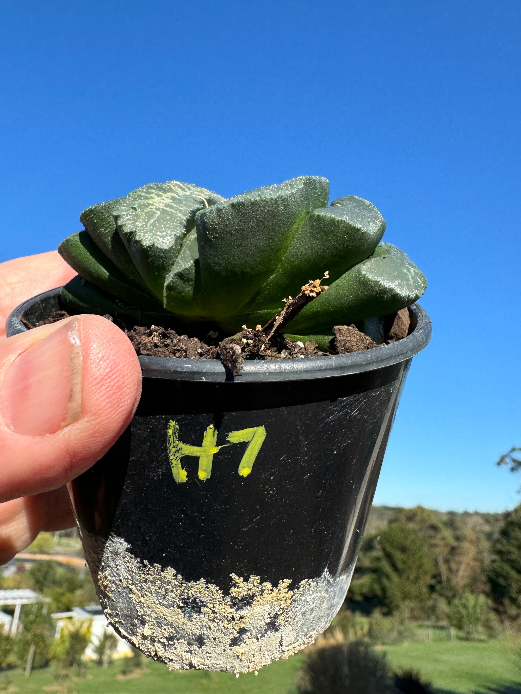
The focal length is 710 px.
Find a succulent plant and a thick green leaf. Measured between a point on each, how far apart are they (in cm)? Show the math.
Succulent plant: at (239, 257), depth ≈ 10.1 cm
Thick green leaf: at (364, 291), depth ≈ 10.7 cm
Gap in the image plane ≈ 1.9 cm
Depth gap = 10.7 - 10.1 = 0.6 cm
Total distance = sqrt(gap in the image plane^2 + depth gap^2) = sqrt(1.9^2 + 0.6^2) = 2.0 cm
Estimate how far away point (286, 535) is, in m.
0.105
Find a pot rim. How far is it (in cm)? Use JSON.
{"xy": [266, 366], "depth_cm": 9.5}
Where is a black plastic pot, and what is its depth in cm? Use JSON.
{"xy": [236, 497], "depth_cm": 10.1}
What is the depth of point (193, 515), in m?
0.102
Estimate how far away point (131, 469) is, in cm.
10.2
